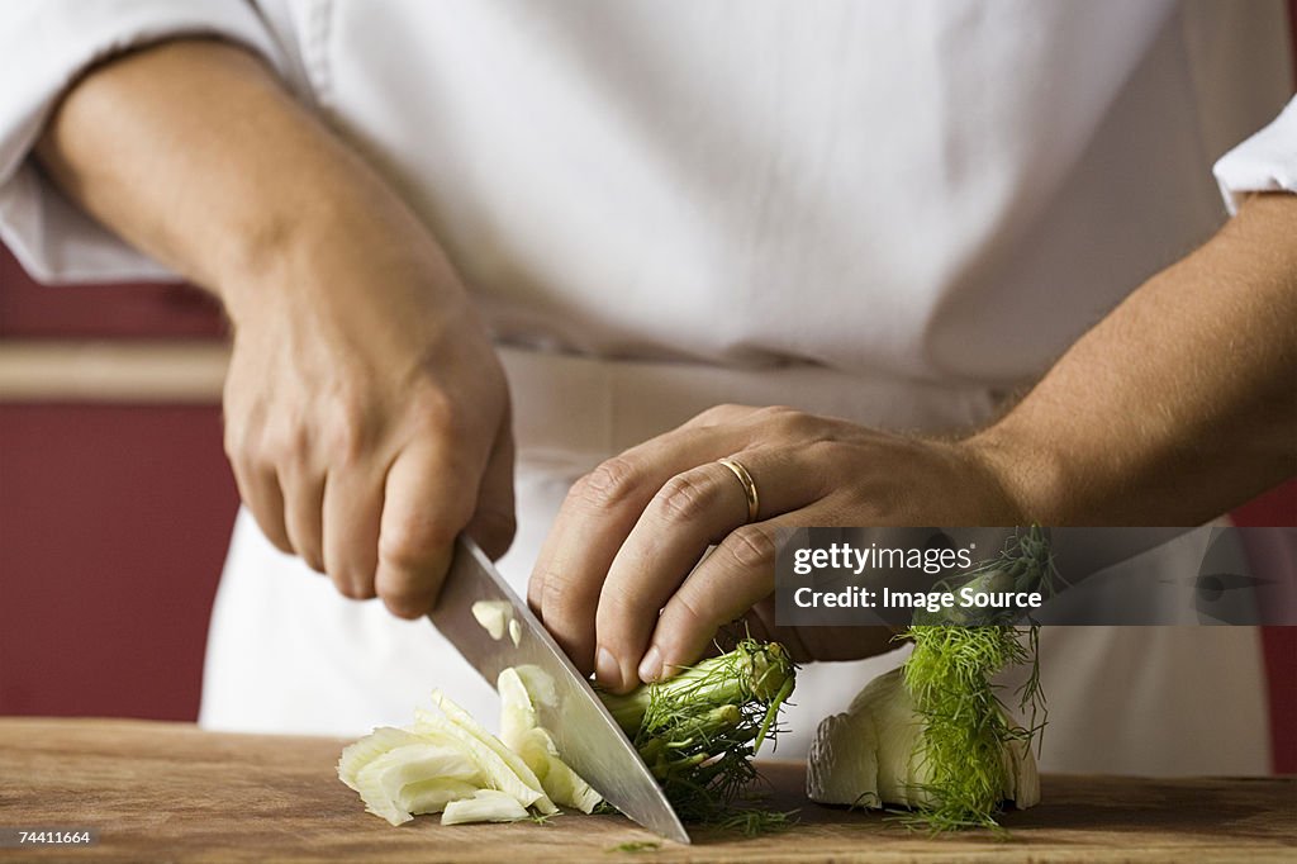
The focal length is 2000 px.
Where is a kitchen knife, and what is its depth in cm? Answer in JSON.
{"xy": [555, 705], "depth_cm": 89.5}
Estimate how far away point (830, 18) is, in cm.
109.2
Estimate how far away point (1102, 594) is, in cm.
91.0
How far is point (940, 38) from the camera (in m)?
1.084
